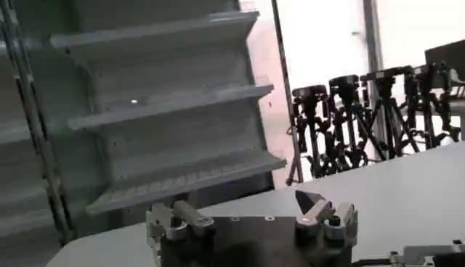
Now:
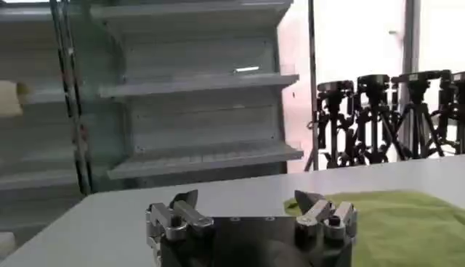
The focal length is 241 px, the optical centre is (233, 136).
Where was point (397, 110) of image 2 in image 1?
[368, 107]
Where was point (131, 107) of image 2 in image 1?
[106, 134]
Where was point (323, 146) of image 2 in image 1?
[304, 150]
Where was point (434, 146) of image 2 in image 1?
[406, 137]
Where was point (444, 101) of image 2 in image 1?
[409, 94]
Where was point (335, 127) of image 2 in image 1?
[313, 131]
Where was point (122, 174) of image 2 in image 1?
[103, 207]
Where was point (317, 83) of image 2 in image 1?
[292, 88]
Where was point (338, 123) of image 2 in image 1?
[317, 127]
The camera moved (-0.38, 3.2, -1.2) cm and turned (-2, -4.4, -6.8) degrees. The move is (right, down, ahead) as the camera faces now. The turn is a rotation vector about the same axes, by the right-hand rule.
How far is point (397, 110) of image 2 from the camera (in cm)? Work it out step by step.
In image 1: (368, 107)
Lens distortion: small
Corrected for the turn = (368, 107) rotated by (2, 4.4, 6.8) degrees = (397, 115)
Shift in y = 115 - 110 = 5 px, too small to triangulate
Depth ≈ 151.0 cm
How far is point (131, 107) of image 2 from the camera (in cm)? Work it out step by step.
In image 1: (106, 134)
Lens distortion: small
Corrected for the turn = (106, 134) rotated by (2, 4.4, 6.8) degrees = (130, 112)
Shift in y = 112 - 107 = 5 px, too small to triangulate
Depth ≈ 138.5 cm
